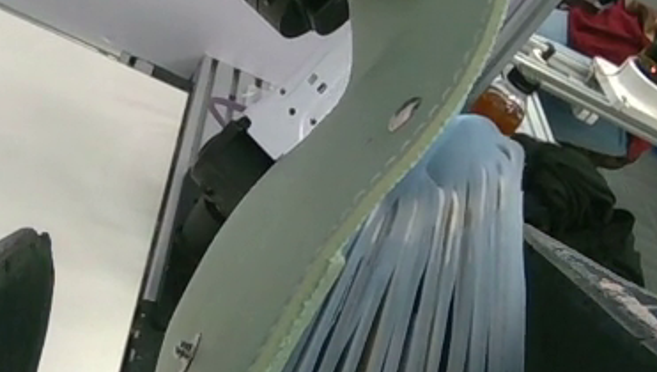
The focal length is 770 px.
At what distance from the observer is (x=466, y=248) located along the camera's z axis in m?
0.107

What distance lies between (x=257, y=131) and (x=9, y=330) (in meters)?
0.475

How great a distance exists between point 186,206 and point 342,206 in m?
0.626

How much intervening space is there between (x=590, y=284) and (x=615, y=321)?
12 mm

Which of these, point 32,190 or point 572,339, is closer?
point 572,339

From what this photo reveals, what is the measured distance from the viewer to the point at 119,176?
2.356ft

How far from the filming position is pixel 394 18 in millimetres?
151

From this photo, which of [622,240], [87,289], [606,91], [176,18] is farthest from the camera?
[606,91]

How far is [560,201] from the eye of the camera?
3.116ft

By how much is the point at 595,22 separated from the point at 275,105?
132.6cm

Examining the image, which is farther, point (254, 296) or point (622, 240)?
point (622, 240)

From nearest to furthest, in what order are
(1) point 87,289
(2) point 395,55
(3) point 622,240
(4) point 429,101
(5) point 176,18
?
(4) point 429,101 → (2) point 395,55 → (1) point 87,289 → (5) point 176,18 → (3) point 622,240

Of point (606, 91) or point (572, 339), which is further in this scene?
point (606, 91)

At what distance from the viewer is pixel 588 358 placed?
10.7cm

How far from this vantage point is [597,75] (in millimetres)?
1535

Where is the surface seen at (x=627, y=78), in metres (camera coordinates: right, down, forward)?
(0.582, -0.211, 1.520)

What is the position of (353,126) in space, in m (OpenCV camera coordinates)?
(0.004, -0.010, 0.125)

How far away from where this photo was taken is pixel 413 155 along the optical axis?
0.102 meters

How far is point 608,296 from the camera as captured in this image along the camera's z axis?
107mm

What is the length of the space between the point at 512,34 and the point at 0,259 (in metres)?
0.837

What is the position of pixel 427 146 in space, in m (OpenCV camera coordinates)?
(0.013, -0.005, 0.102)

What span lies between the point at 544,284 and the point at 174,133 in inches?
27.91

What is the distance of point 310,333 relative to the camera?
101 millimetres
